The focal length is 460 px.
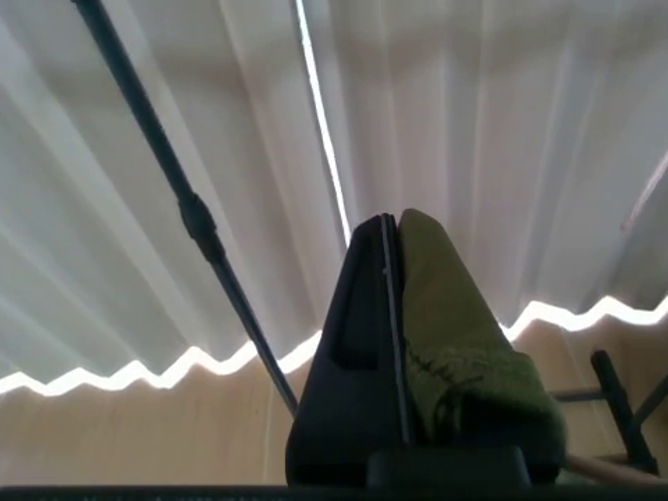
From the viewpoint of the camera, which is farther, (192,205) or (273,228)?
(273,228)

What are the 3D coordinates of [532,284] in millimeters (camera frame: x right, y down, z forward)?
(480, 81, 1079)

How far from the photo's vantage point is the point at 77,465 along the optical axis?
123.5 cm

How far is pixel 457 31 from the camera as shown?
63.6cm

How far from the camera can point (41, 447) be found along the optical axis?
1.286m

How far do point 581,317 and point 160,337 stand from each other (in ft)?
3.744

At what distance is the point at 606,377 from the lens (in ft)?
3.638

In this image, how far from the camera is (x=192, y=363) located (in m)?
1.364

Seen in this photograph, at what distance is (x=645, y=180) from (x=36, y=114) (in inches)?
42.23

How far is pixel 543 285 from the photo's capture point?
3.660 feet

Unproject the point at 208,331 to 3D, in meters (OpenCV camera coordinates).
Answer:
(-0.326, 0.209, 1.207)

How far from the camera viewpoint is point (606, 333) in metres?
1.192

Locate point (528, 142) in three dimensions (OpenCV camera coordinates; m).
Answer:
(0.332, -0.186, 0.762)

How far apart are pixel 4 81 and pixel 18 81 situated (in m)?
0.022

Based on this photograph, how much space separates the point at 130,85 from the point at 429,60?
437 millimetres

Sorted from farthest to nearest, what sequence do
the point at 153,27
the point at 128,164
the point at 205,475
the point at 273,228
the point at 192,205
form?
1. the point at 205,475
2. the point at 273,228
3. the point at 128,164
4. the point at 153,27
5. the point at 192,205

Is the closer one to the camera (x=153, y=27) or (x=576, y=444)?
(x=153, y=27)

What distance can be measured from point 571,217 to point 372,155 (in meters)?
0.461

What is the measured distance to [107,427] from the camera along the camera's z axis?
128.9cm

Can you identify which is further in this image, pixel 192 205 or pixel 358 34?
pixel 358 34

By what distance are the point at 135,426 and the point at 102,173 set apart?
0.779 m

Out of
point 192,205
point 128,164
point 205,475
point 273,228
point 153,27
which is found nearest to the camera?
point 192,205

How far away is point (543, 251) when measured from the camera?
993 mm
